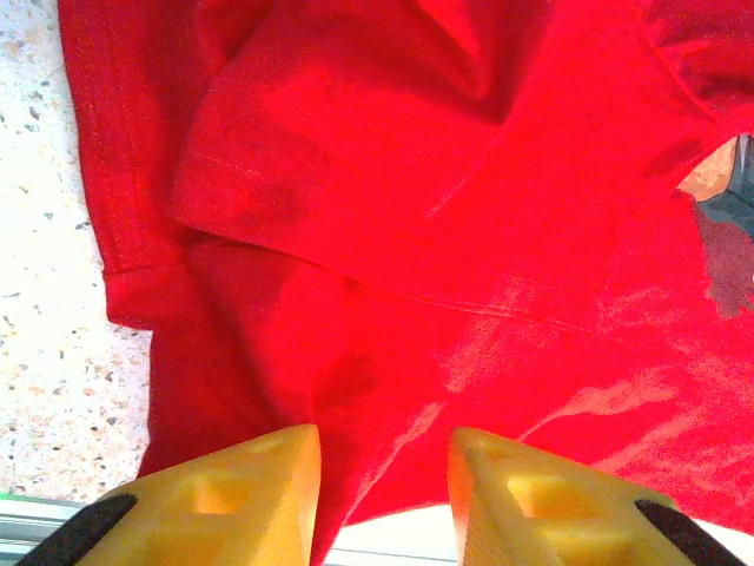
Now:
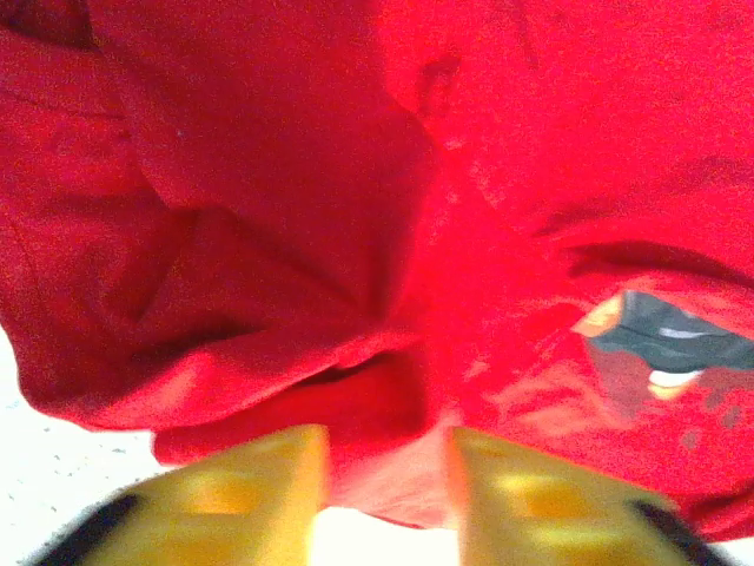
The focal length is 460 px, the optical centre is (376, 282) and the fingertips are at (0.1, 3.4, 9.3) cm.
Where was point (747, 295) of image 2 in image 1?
out of view
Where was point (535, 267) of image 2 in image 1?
[660, 88]
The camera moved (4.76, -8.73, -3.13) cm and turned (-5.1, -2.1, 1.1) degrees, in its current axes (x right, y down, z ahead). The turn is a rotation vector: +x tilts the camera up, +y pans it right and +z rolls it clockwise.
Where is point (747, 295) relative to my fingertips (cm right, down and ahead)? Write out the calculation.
Match in image 1: out of view, so can't triangulate
Depth ~ 22.7 cm
Right of the camera ~ 18.6 cm
Down from the camera ~ 0.7 cm
From the fingertips = (right, down, depth) - fingertips = (18.6, 0.7, 22.7) - (0.1, 3.4, 9.3) = (18.5, -2.7, 13.4) cm
Is that point where the fingertips would close? no
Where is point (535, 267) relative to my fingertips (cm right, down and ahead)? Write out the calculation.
Match in image 1: (660, 88)
Lens distortion: small
Without the rotation = (660, 88) rotated by (5.1, 2.1, -1.1) degrees = (693, 26)
Disparity in y = 26 - 267 = -241 px
Pixels from centre = 26 - 282 = -256 px
Depth = (focal length * move down - pixels from centre * move ahead) / disparity = (460 * (-8.73) - (-256) * (-3.13)) / (-241) = (-4015.8 - 801.28) / (-241) = -4817.08 / (-241) = 20.0 cm
Right of the camera = (x - centre x) * depth / focal length = (535 - 376) * 20.0 / 460 = 6.9 cm
Down from the camera = (y - centre y) * depth / focal length = (267 - 282) * 20.0 / 460 = -0.7 cm
From the fingertips = (right, down, depth) - fingertips = (6.9, -0.7, 20.0) - (0.1, 3.4, 9.3) = (6.8, -4.1, 10.7) cm
Is that point where the fingertips would close? no
